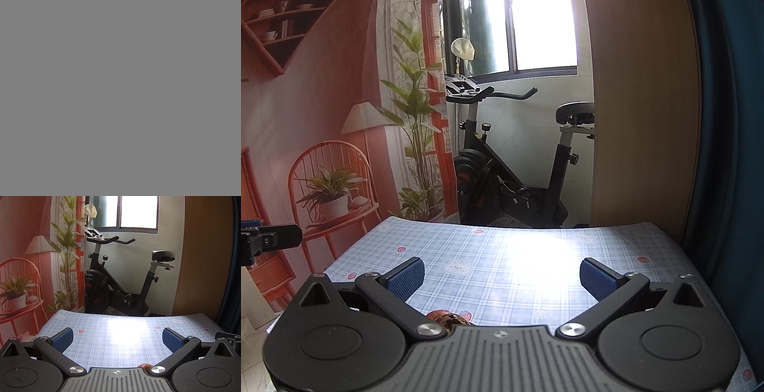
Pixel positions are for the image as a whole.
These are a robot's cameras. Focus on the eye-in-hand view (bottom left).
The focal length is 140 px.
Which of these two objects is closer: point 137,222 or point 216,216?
point 216,216

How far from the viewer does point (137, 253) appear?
4.835 feet

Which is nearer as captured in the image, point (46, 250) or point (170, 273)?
point (46, 250)

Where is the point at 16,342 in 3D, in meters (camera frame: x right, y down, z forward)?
(-0.074, 0.034, 0.074)

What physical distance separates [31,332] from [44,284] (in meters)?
0.386

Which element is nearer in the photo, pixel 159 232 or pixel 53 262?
pixel 53 262

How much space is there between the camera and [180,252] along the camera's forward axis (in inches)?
50.66

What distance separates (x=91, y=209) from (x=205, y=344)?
1898 millimetres

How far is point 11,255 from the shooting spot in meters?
0.624

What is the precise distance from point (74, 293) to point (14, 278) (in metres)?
0.624

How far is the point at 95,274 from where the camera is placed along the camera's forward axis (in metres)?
1.380

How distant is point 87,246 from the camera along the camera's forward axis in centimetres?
161.6

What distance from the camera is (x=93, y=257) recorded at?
4.448 feet

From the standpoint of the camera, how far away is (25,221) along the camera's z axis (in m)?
0.646

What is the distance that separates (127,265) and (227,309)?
3.784ft

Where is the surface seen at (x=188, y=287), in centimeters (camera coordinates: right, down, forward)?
(41.6, -3.8, 77.4)

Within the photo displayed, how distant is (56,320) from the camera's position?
0.642 meters
